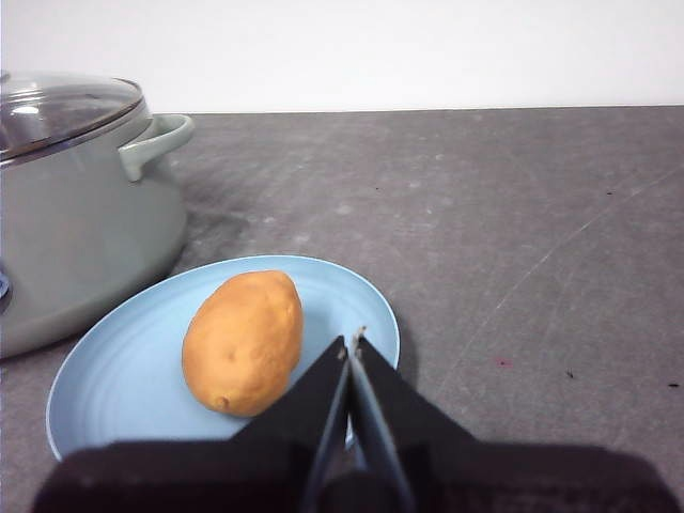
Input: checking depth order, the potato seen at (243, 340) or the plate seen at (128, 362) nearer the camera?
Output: The potato is nearer the lens.
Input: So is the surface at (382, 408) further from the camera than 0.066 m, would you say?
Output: yes
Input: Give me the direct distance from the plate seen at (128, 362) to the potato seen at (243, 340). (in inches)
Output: About 4.3 in, straight-line.
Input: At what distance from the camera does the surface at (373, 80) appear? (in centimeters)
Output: Approximately 75.3 cm.
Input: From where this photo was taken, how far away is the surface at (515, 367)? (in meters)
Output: I'd estimate 0.287 m.
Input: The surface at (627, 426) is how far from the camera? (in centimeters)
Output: Roughly 24.7 cm.
